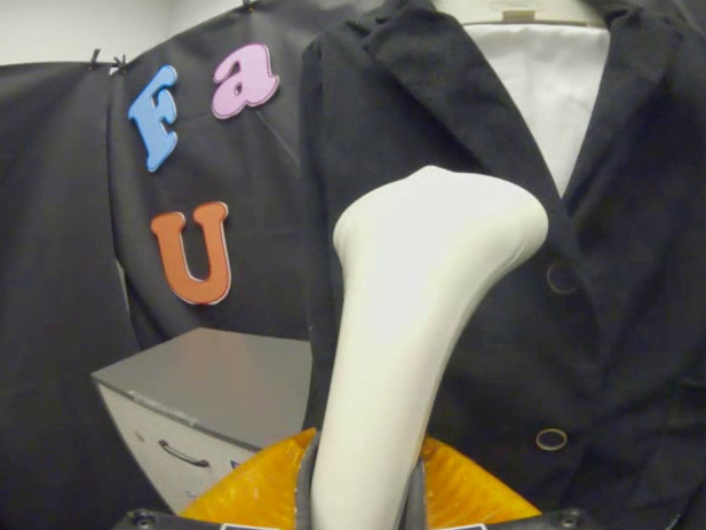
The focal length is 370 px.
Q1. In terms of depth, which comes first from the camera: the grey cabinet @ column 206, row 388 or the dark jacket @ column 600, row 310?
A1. dark jacket

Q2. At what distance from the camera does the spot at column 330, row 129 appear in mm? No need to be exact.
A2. 276

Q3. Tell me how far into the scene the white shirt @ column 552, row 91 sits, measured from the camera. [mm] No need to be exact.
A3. 209

